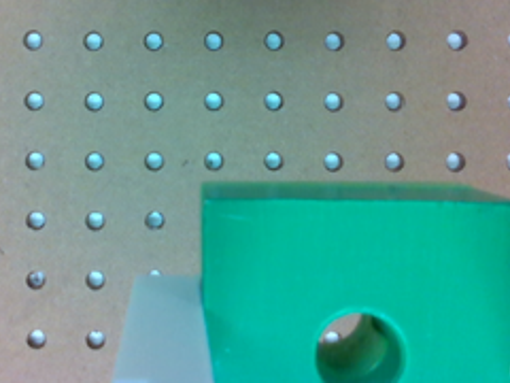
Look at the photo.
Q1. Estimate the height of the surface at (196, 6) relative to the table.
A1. approximately 0.0 centimetres

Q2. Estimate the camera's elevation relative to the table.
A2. approximately 27.5 centimetres

